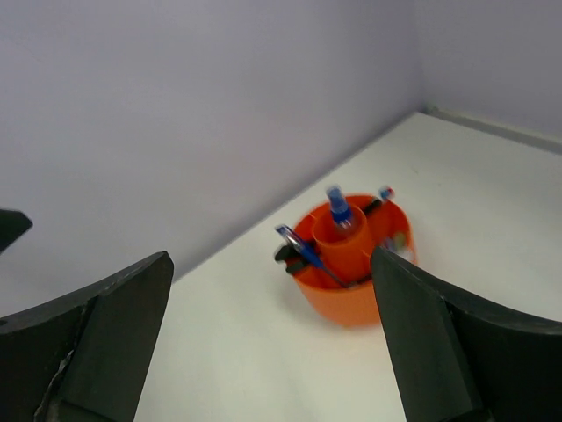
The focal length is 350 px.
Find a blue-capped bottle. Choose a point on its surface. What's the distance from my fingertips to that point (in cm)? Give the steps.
Where the fingertips would meet: pixel (270, 258), depth ≈ 14.9 cm
Blue-capped bottle: pixel (342, 215), depth ≈ 37.4 cm
Ahead = object depth - fingertip depth = 37.4 - 14.9 = 22.5 cm
Right of the fingertips ≈ 7.0 cm
Down from the fingertips ≈ -1.7 cm
Straight-line distance = √(ahead² + right² + down²) = √(22.5² + 7.0² + (-1.7)²) = 23.6 cm
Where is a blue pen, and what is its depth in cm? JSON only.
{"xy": [293, 239], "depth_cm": 39.4}
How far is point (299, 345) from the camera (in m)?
0.43
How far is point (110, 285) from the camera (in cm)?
10.3
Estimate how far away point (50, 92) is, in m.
0.43
